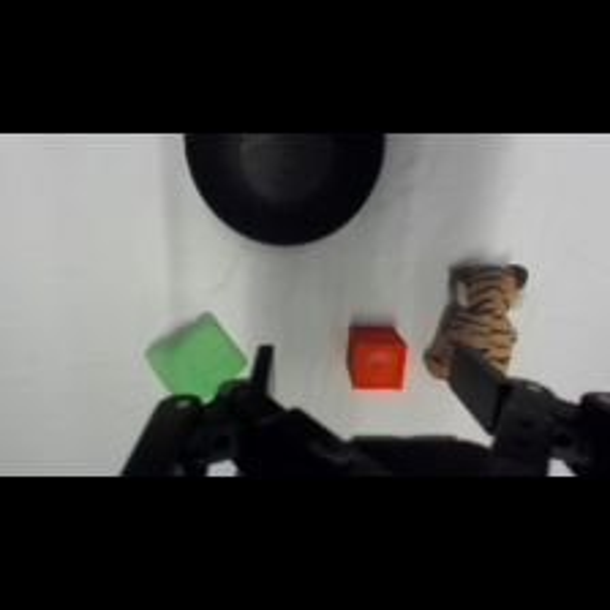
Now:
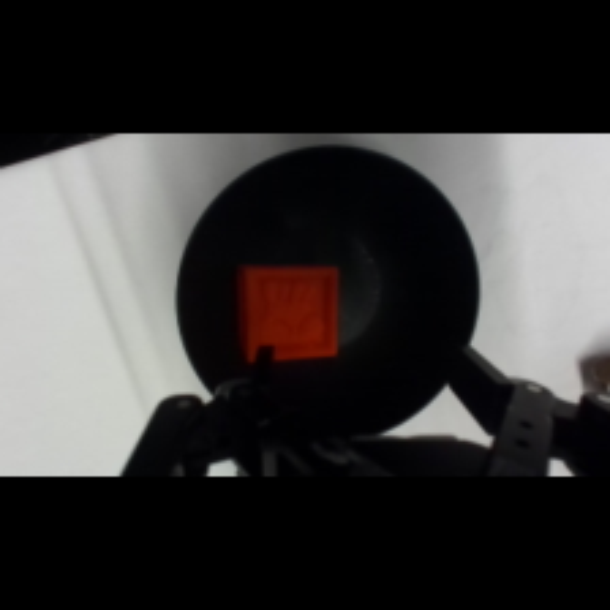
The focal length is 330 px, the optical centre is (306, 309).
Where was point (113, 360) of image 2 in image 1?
[130, 157]
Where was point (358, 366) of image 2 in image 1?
[297, 213]
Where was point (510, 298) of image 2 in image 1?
[416, 204]
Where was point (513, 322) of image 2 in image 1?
[413, 223]
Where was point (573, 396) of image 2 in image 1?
[439, 292]
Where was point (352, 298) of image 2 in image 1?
[308, 166]
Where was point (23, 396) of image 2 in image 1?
[60, 163]
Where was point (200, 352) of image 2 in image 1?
[193, 154]
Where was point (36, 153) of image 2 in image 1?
out of view
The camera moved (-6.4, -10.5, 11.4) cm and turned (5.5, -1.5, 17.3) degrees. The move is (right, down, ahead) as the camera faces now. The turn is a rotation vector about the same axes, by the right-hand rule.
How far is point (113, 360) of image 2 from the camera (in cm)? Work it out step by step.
Match in image 1: (130, 157)
Lens distortion: small
Without the rotation = (130, 157) rotated by (-5.5, 1.5, -17.3) degrees = (115, 250)
Disparity in y = 250 - 360 = -110 px
Pixels from centre = 250 - 309 = -59 px
Depth = (focal length * move down - pixels from centre * move ahead) / disparity = (330 * (-10.5) - (-59) * 11.4) / (-110) = (-3465 - (-672.6)) / (-110) = -2792.4 / (-110) = 25.4 cm
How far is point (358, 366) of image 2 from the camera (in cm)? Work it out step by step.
Match in image 1: (297, 213)
Lens distortion: small
Without the rotation = (297, 213) rotated by (-5.5, 1.5, -17.3) degrees = (283, 252)
Disparity in y = 252 - 366 = -114 px
Pixels from centre = 252 - 309 = -57 px
Depth = (focal length * move down - pixels from centre * move ahead) / disparity = (330 * (-10.5) - (-57) * 11.4) / (-114) = (-3465 - (-649.8)) / (-114) = -2815.2 / (-114) = 24.7 cm
